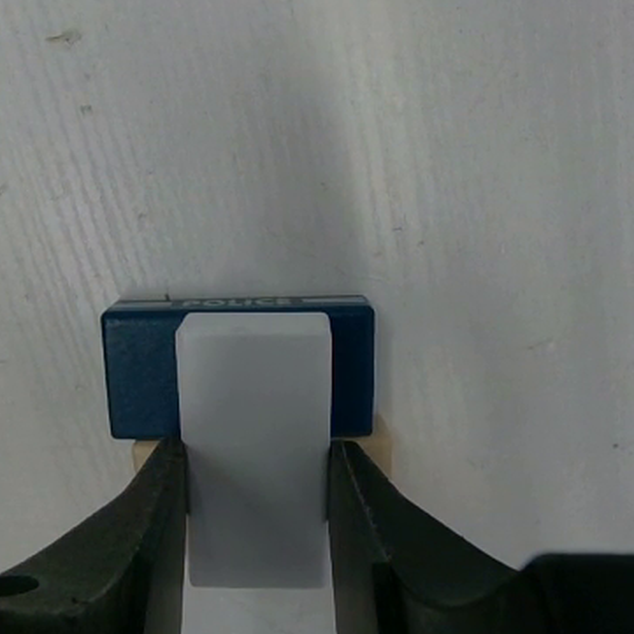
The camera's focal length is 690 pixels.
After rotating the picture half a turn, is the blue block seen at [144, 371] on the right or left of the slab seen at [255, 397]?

right

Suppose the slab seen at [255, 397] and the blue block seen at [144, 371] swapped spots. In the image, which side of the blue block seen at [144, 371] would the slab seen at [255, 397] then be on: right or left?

left

